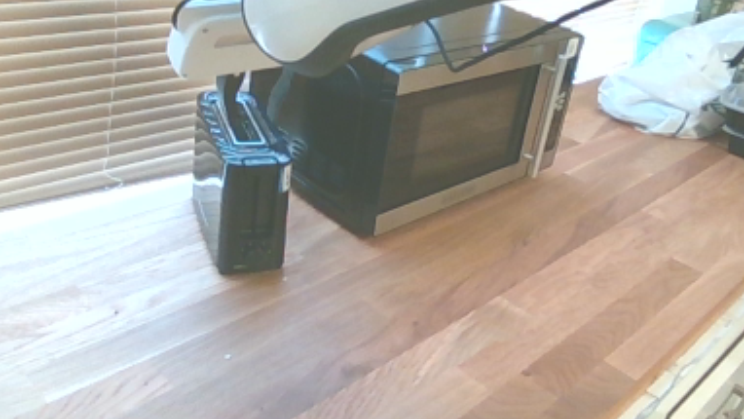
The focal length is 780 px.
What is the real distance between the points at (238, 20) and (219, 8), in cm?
1.9
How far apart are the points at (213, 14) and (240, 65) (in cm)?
7.3
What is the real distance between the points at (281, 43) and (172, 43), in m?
0.198
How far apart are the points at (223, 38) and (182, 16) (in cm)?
4.2
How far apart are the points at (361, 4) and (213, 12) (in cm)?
22.0
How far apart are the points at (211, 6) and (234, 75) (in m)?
0.093
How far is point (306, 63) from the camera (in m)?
0.540
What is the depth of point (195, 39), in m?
0.672
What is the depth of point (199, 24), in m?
0.662
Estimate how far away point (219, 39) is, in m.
0.690
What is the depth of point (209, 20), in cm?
66.3
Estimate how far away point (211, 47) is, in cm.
69.0
